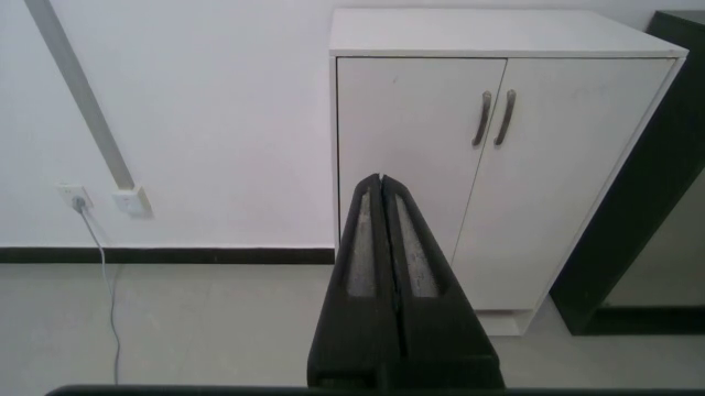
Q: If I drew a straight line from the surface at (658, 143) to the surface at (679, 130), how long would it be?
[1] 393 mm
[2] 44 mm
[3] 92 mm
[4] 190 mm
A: 2
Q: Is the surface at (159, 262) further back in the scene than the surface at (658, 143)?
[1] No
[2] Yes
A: 2
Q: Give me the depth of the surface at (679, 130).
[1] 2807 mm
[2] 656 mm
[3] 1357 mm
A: 2
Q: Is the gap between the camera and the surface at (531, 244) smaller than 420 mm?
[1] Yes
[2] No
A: 2
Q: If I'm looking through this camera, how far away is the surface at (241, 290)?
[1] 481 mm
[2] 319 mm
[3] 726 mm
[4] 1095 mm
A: 4
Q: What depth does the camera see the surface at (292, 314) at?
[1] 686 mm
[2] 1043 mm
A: 2
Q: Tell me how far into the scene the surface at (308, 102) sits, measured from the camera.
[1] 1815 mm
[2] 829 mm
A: 2
